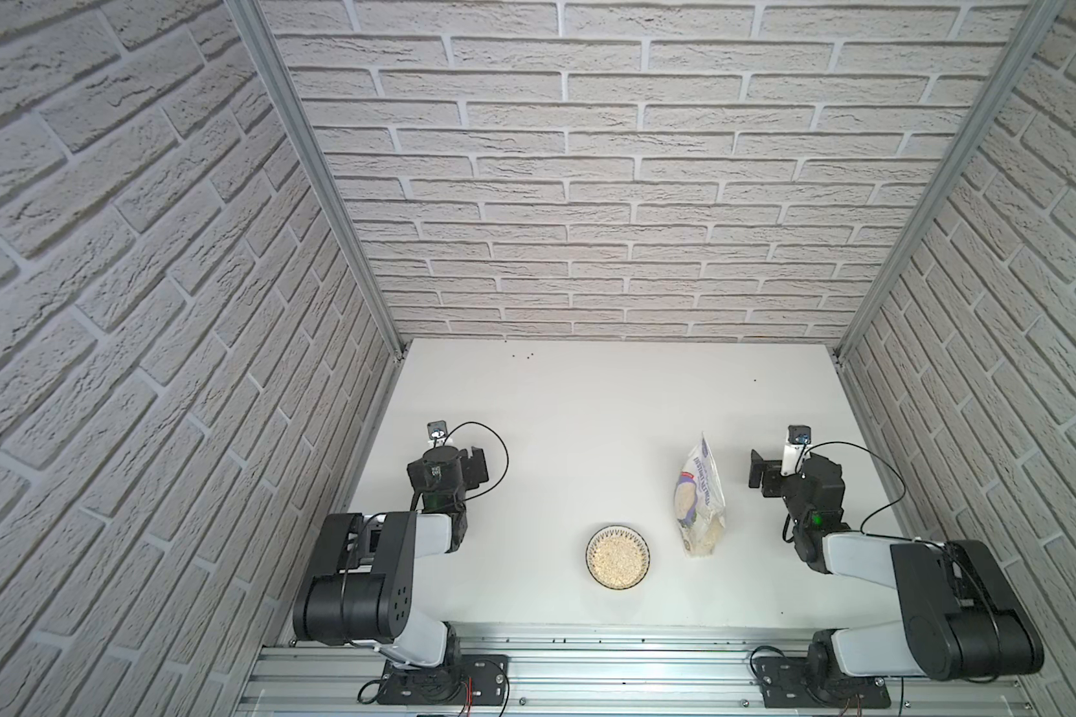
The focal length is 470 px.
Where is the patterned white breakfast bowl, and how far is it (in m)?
(617, 556), 0.830 m
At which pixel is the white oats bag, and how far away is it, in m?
(699, 499), 0.812 m
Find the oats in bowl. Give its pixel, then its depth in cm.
(617, 558), 82.8 cm
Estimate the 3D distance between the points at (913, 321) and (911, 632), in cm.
74.6
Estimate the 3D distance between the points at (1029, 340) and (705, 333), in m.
0.637
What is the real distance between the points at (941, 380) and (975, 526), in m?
0.274
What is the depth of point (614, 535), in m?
0.870
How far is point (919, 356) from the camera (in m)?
0.979
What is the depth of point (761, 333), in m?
1.228
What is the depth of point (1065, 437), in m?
0.668
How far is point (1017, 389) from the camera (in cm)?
74.4
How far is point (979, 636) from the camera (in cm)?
43.3
